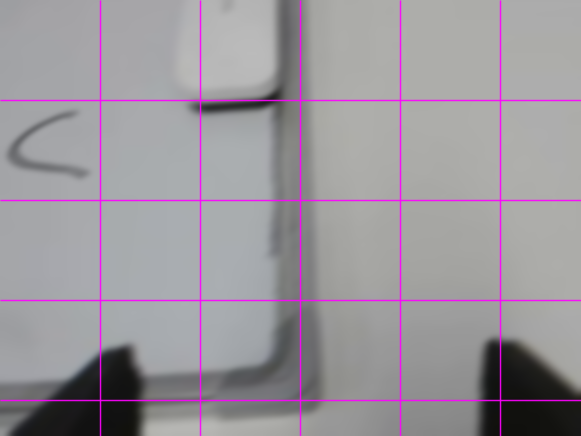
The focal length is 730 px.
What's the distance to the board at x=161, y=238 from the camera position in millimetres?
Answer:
401 millimeters
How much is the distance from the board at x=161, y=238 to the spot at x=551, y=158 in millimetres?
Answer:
221 millimeters
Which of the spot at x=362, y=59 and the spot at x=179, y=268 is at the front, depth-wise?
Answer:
the spot at x=179, y=268
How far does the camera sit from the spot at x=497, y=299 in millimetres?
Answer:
361 millimeters
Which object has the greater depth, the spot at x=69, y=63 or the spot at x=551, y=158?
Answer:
the spot at x=69, y=63
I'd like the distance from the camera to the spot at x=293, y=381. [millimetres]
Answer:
332 millimeters
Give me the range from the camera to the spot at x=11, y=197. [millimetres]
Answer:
430 millimeters
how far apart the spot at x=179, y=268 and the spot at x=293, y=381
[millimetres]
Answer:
94 millimeters
